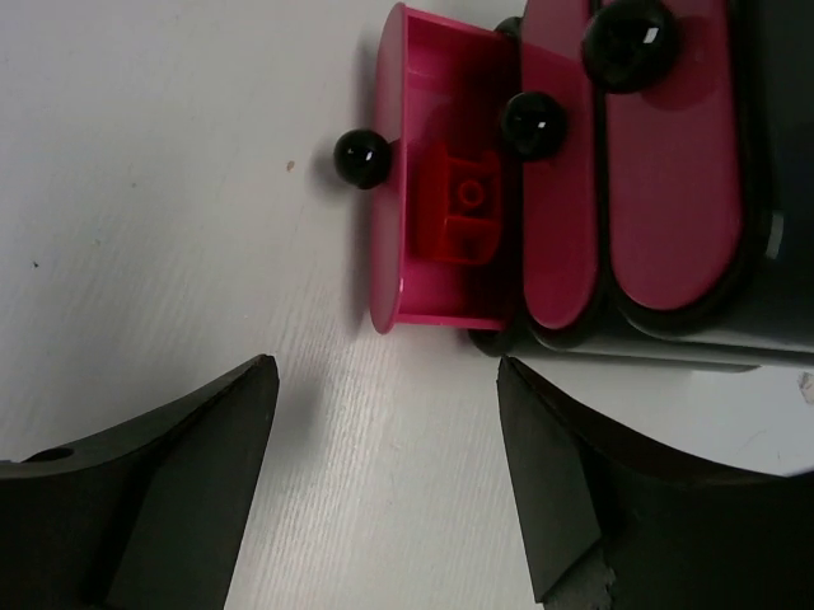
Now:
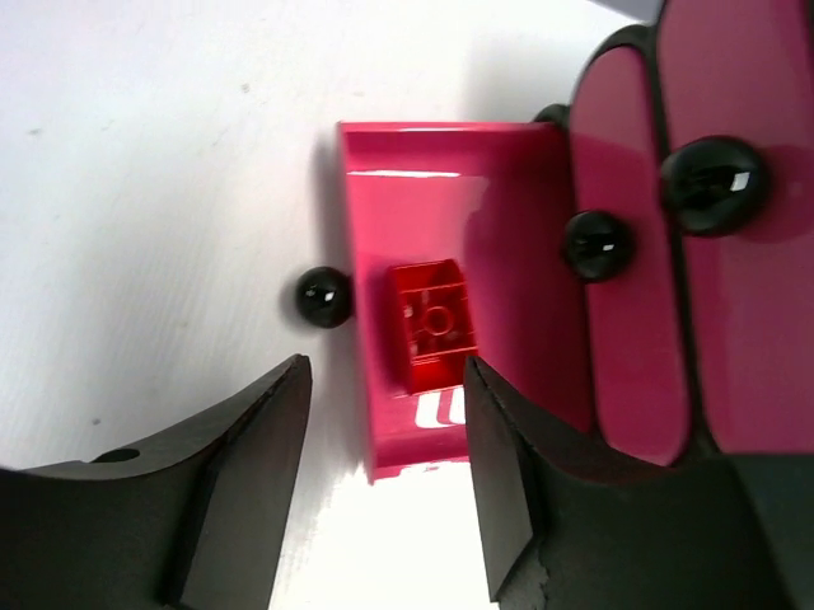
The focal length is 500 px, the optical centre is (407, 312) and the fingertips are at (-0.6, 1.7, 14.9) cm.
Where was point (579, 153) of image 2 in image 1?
[527, 60]
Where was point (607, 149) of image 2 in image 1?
[550, 56]
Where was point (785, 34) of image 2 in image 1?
out of view
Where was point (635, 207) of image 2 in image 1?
[568, 93]
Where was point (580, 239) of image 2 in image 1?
[518, 116]
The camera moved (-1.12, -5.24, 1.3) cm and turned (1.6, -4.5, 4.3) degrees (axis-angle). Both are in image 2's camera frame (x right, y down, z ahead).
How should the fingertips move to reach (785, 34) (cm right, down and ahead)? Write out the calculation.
In image 1: out of view, so can't triangulate
Depth by eye ~ 13.8 cm
Right of the camera ~ 10.6 cm
Down from the camera ~ -7.8 cm
From the fingertips = (right, down, depth) - fingertips = (10.6, -7.8, 13.8) - (-0.6, 1.7, 14.9) = (11.2, -9.5, -1.1) cm
Between the fingers? no
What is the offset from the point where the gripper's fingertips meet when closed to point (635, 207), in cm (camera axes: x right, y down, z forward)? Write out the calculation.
In image 1: (568, 93)
Lens distortion: small
With the camera's turn undone = (568, 93) rotated by (-1.6, 4.5, -4.3) degrees = (593, 91)
Disparity in y = 91 - 207 = -116 px
Pixels from centre = 91 - 312 = -221 px
Depth = (focal length * move down - pixels from centre * move ahead) / disparity = (500 * (-5.24) - (-221) * 1.3) / (-116) = (-2620 - (-287.3)) / (-116) = -2332.7 / (-116) = 20.1 cm
Right of the camera = (x - centre x) * depth / focal length = (635 - 407) * 20.1 / 500 = 9.2 cm
Down from the camera = (y - centre y) * depth / focal length = (207 - 312) * 20.1 / 500 = -4.2 cm
From the fingertips = (right, down, depth) - fingertips = (9.2, -4.2, 20.1) - (-0.6, 1.7, 14.9) = (9.8, -5.9, 5.2) cm
Between the fingers? no
